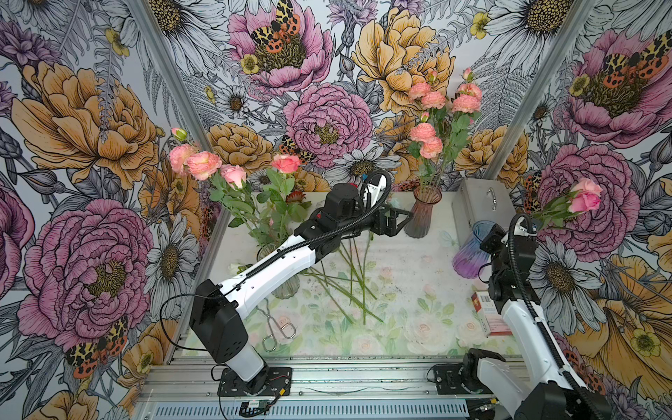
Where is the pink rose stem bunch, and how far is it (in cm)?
(226, 182), 66.7 cm
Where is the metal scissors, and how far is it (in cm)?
(269, 344), 82.5 cm
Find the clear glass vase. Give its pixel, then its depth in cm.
(288, 290), 90.2 cm
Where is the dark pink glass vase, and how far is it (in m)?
(425, 196), 0.982 m
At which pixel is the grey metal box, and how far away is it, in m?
(471, 202), 0.995 m
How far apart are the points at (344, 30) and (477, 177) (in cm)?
82.8
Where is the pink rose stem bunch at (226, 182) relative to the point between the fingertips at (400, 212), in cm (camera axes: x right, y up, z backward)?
-44.3, 7.5, 3.6
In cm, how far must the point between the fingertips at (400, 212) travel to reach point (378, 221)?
11.0
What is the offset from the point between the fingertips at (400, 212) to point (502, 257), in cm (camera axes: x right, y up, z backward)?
22.2, -10.8, 7.9
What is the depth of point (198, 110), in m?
0.965
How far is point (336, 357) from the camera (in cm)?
82.2
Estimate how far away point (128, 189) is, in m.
0.698
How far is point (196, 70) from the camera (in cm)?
86.2
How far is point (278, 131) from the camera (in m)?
1.033
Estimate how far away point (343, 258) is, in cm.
101.4
